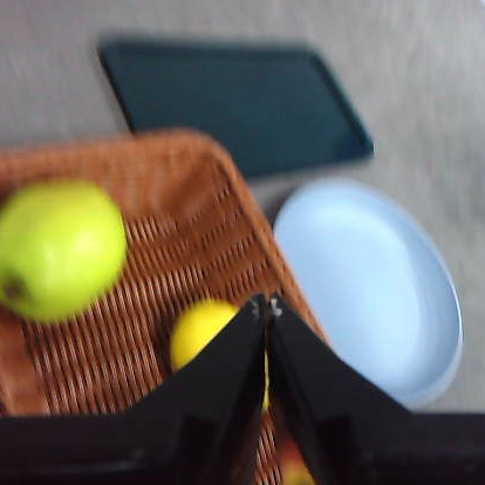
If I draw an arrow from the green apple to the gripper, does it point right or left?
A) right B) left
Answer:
A
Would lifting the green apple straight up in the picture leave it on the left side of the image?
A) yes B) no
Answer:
A
